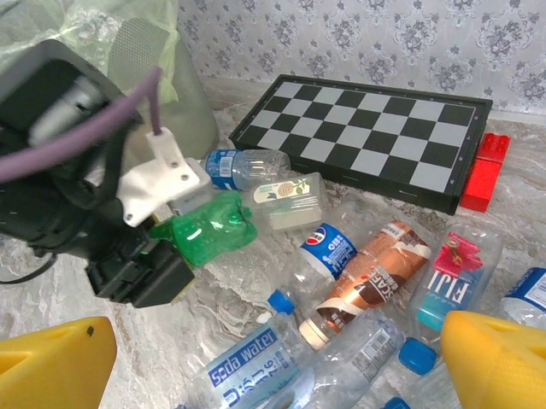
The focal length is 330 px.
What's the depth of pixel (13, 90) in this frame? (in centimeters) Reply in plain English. Pixel (13, 90) has a depth from the camera of 17.4 cm.
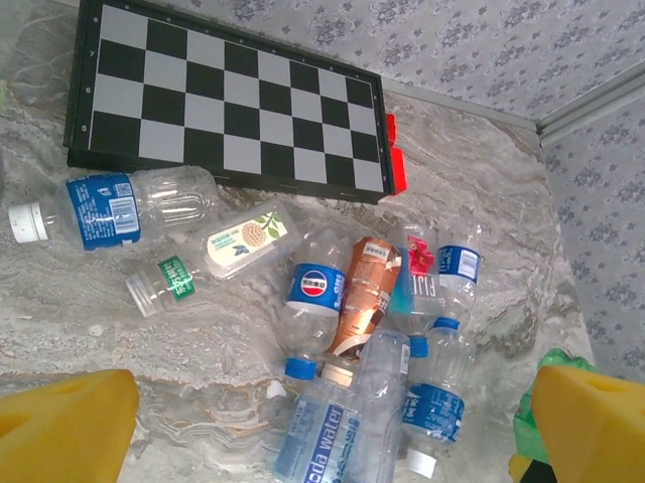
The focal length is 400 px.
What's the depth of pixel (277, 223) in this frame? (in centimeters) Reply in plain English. Pixel (277, 223) has a depth from the camera of 38.9 cm.
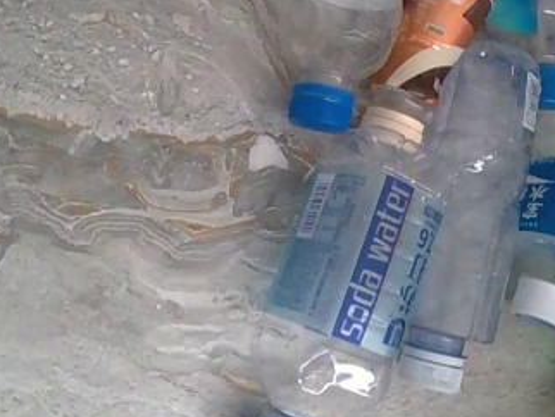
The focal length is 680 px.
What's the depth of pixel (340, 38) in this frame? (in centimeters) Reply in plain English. Pixel (340, 38) has a depth from the camera of 30.4 cm.
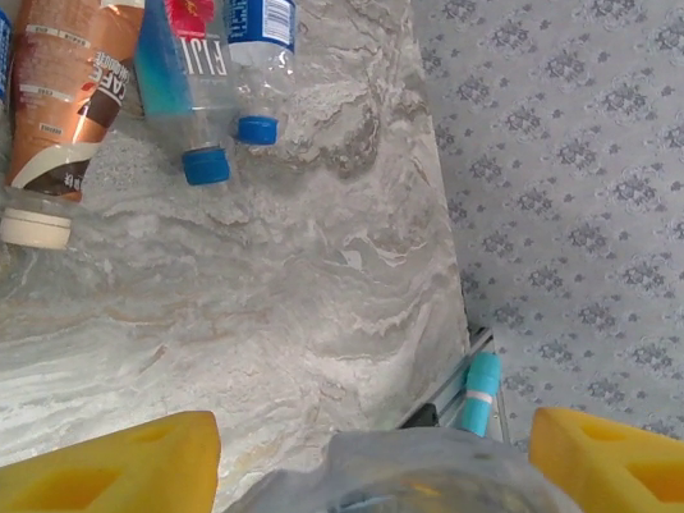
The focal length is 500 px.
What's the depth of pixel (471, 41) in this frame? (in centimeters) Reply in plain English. Pixel (471, 41) has a depth from the camera of 69.7 cm.
